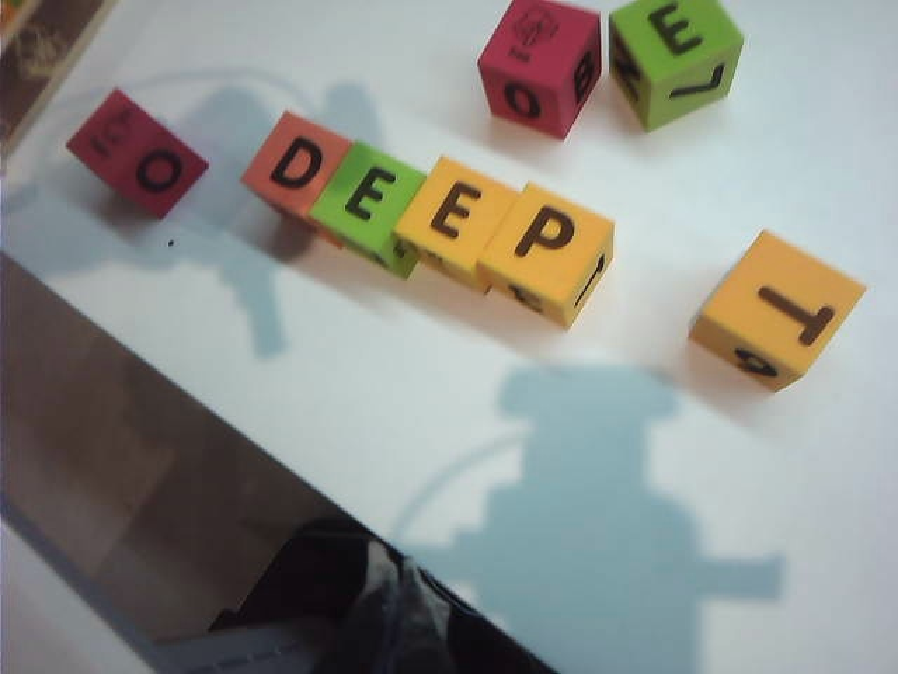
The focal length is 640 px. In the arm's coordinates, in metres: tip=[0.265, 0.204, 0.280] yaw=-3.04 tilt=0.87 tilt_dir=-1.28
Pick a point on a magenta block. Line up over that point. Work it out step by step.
Magenta block: at (540, 59)
Where the gripper would land: (547, 551)
Error right in the image ≈ 0.007 m
Error up in the image ≈ 0.252 m
Image right, in the arm's axes = (cos(yaw), sin(yaw)) = (cos(-3.04), sin(-3.04)) = (-0.995, -0.101)
Image up, in the arm's axes = (-sin(yaw), cos(yaw)) = (0.101, -0.995)
Move = error right * image right + error up * image up = 0.007 * (-0.995, -0.101) + 0.252 * (0.101, -0.995) = (0.018, -0.251) m
Target = tip + move = (0.265, 0.204) + (0.018, -0.251) = (0.283, -0.047) m
Length of the move = sqrt(0.018^2 + (-0.251)^2) = 0.252 m
Lined up before moving (within 0.02 m)? 0.252 >= 0.02, so no
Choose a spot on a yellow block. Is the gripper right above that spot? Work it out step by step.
Yellow block: at (451, 221)
Where the gripper would land: (547, 551)
Error right in the image ≈ -0.042 m
Error up in the image ≈ 0.163 m
Image right, in the arm's axes = (cos(yaw), sin(yaw)) = (cos(-3.04), sin(-3.04)) = (-0.995, -0.101)
Image up, in the arm's axes = (-sin(yaw), cos(yaw)) = (0.101, -0.995)
Move = error right * image right + error up * image up = -0.042 * (-0.995, -0.101) + 0.163 * (0.101, -0.995) = (0.058, -0.158) m
Target = tip + move = (0.265, 0.204) + (0.058, -0.158) = (0.323, 0.046) m
Length of the move = sqrt(0.058^2 + (-0.158)^2) = 0.168 m
Lined up (within 0.02 m)? 0.168 >= 0.02, so no
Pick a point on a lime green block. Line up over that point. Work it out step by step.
Lime green block: at (675, 48)
Where the gripper would land: (547, 551)
Error right in the image ≈ 0.076 m
Error up in the image ≈ 0.248 m
Image right, in the arm's axes = (cos(yaw), sin(yaw)) = (cos(-3.04), sin(-3.04)) = (-0.995, -0.101)
Image up, in the arm's axes = (-sin(yaw), cos(yaw)) = (0.101, -0.995)
Move = error right * image right + error up * image up = 0.076 * (-0.995, -0.101) + 0.248 * (0.101, -0.995) = (-0.051, -0.254) m
Target = tip + move = (0.265, 0.204) + (-0.051, -0.254) = (0.214, -0.050) m
Length of the move = sqrt((-0.051)^2 + (-0.254)^2) = 0.259 m
Lined up before moving (within 0.02 m)? 0.259 >= 0.02, so no
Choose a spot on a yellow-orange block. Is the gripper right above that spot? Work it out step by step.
Yellow-orange block: at (780, 305)
Where the gripper would land: (547, 551)
Error right in the image ≈ 0.111 m
Error up in the image ≈ 0.108 m
Image right, in the arm's axes = (cos(yaw), sin(yaw)) = (cos(-3.04), sin(-3.04)) = (-0.995, -0.101)
Image up, in the arm's axes = (-sin(yaw), cos(yaw)) = (0.101, -0.995)
Move = error right * image right + error up * image up = 0.111 * (-0.995, -0.101) + 0.108 * (0.101, -0.995) = (-0.100, -0.119) m
Target = tip + move = (0.265, 0.204) + (-0.100, -0.119) = (0.165, 0.085) m
Length of the move = sqrt((-0.100)^2 + (-0.119)^2) = 0.155 m
Lined up (within 0.02 m)? 0.155 >= 0.02, so no
